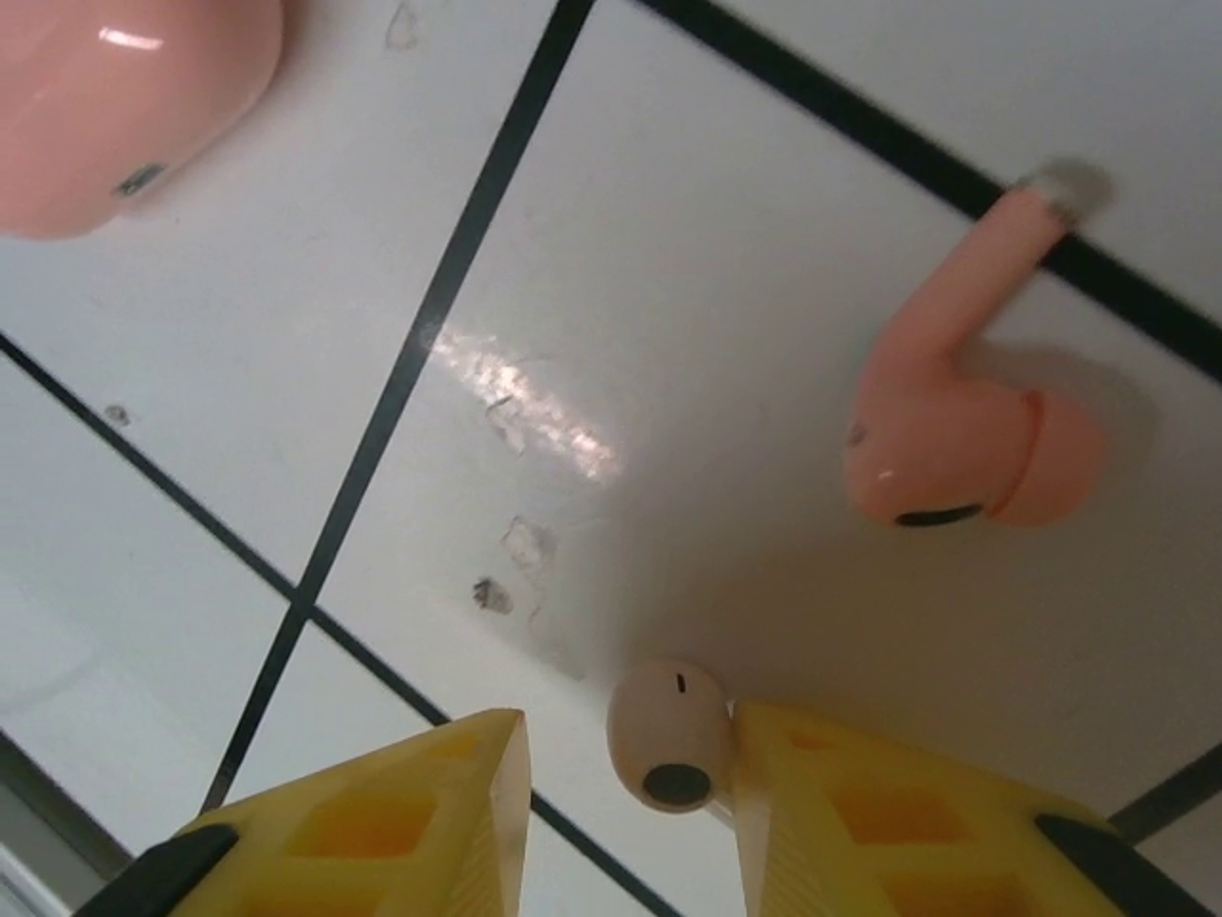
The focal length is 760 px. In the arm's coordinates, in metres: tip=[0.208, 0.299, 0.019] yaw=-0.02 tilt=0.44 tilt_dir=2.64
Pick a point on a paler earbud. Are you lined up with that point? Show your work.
Paler earbud: at (669, 730)
Going straight down, the gripper lands at: (652, 705)
Gap right in the picture ~ 0.007 m
Gap up in the picture ~ 0.006 m (measured parallel to the ground, though from here the point appears below the landing spot)
Picture right, in the arm's axes = (cos(yaw), sin(yaw)) = (cos(-0.02), sin(-0.02)) = (1.000, -0.020)
Picture up, in the arm's axes = (-sin(yaw), cos(yaw)) = (0.020, 1.000)
Move = gap right * picture right + gap up * picture up = 0.007 * (1.000, -0.020) + 0.006 * (0.020, 1.000) = (0.007, 0.006) m
New position = tip + move = (0.208, 0.299) + (0.007, 0.006) = (0.215, 0.305) m
Length of the move = sqrt(0.007**2 + 0.006**2) = 0.009 m
Lined up (within 0.02 m)? 0.009 < 0.02, so yes
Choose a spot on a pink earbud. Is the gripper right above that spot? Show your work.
Pink earbud: at (946, 449)
Going straight down, the gripper lands at: (652, 705)
Gap right in the picture ~ 0.032 m
Gap up in the picture ~ 0.042 m
Picture right, in the arm's axes = (cos(yaw), sin(yaw)) = (cos(-0.02), sin(-0.02)) = (1.000, -0.020)
Picture up, in the arm's axes = (-sin(yaw), cos(yaw)) = (0.020, 1.000)
Move = gap right * picture right + gap up * picture up = 0.032 * (1.000, -0.020) + 0.042 * (0.020, 1.000) = (0.033, 0.041) m
New position = tip + move = (0.208, 0.299) + (0.033, 0.041) = (0.241, 0.340) m
Length of the move = sqrt(0.033**2 + 0.041**2) = 0.053 m
Lined up (within 0.02 m)? 0.053 >= 0.02, so no
